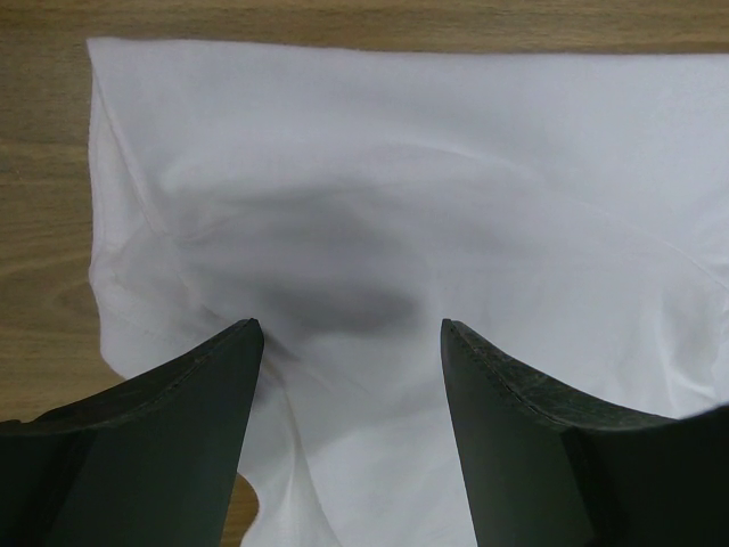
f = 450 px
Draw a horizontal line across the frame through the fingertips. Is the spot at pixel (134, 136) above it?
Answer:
yes
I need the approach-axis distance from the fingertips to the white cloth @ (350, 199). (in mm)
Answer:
36
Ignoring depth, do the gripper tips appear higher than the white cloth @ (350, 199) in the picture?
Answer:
no
